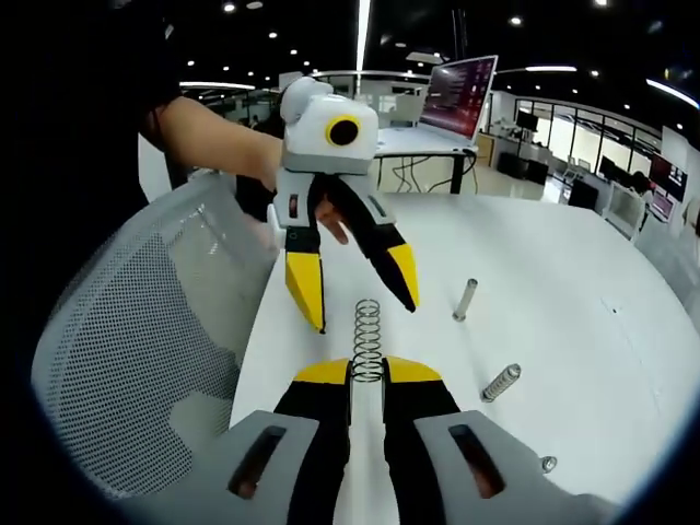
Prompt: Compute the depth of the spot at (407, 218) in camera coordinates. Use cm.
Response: 47.8

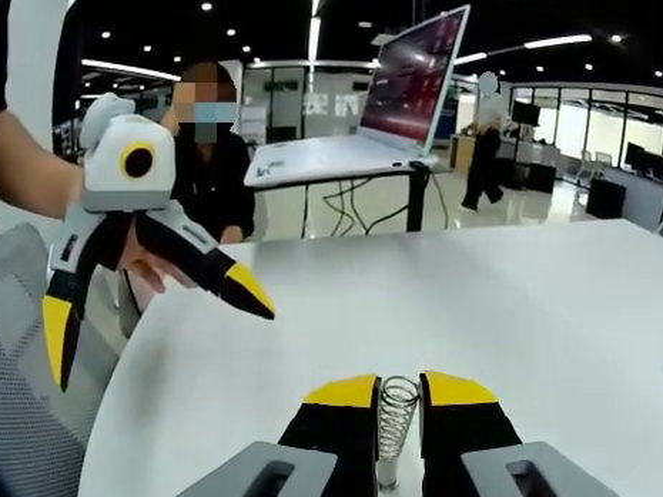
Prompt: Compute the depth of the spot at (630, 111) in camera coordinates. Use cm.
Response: 280.1

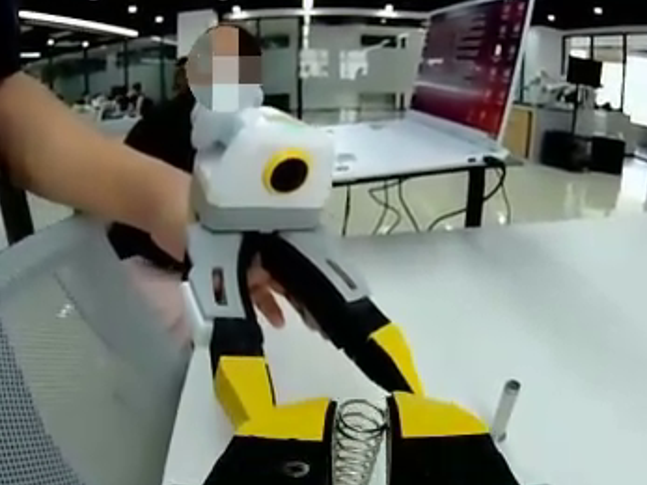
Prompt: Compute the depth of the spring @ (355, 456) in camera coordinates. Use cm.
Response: 11.7

